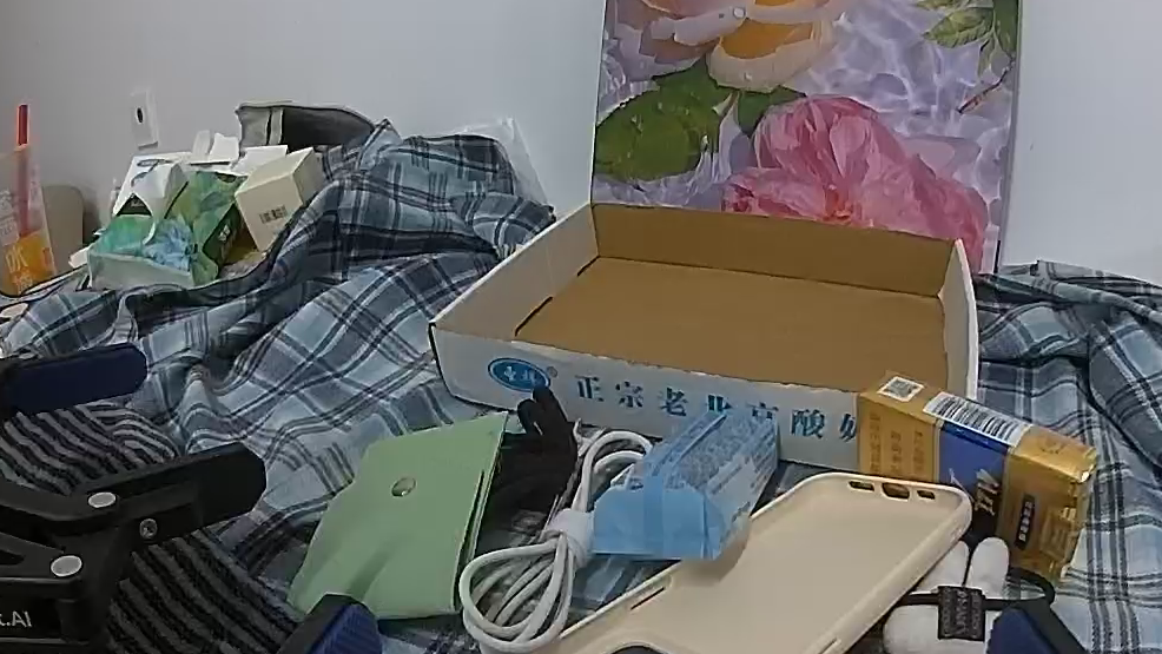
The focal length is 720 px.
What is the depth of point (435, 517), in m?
0.236
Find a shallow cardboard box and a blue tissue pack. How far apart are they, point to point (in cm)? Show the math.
Shallow cardboard box: at (645, 316), depth ~ 41.2 cm
Blue tissue pack: at (684, 502), depth ~ 22.2 cm
Difference in the image plane ~ 7.9 cm
Depth difference = 41.2 - 22.2 = 19.0 cm
Total distance = sqrt(difference in the image plane**2 + depth difference**2) = sqrt(7.9**2 + 19.0**2) = 20.6 cm
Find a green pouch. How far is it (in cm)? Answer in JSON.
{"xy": [396, 534], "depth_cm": 23.3}
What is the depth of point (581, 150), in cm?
60.0
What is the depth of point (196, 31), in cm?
73.0
